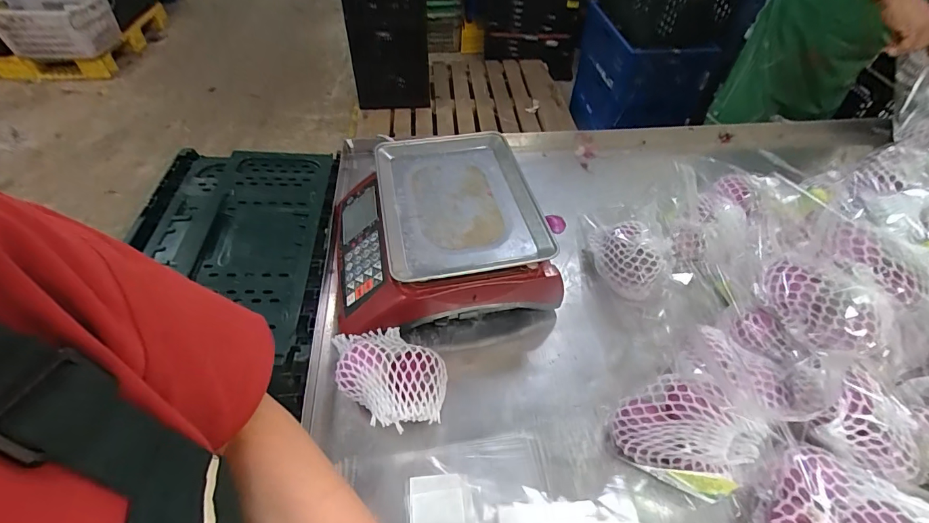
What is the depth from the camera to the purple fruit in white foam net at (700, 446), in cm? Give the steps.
Edges: (615, 410), (739, 487)
True size across the line of sight ≈ 17.7 cm
Apparent size = sqrt((739 - 615)^2 + (487 - 410)^2) = 146 px
Focal length ≈ 430 px
Distance from the camera = focal length * true size / apparent size = 430 * 17.7 / 146 = 52.1 cm
